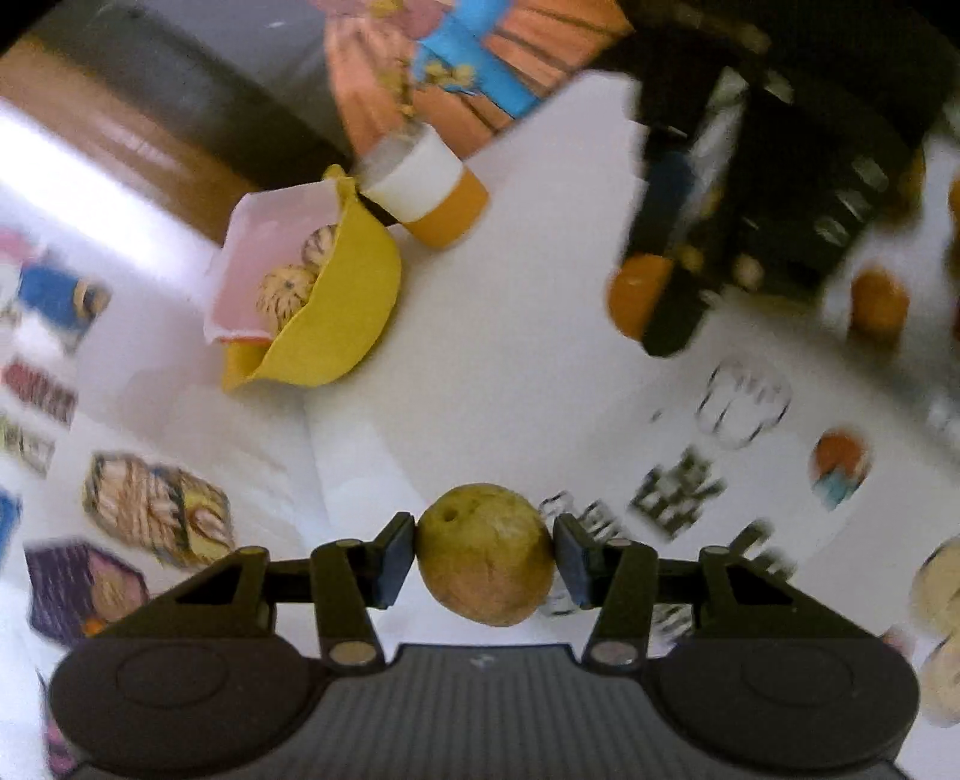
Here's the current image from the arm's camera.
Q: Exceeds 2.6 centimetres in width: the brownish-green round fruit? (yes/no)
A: Yes.
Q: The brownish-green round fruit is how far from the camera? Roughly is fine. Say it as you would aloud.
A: Fourteen centimetres.
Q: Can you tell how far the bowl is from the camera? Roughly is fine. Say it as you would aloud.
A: Thirty-two centimetres.
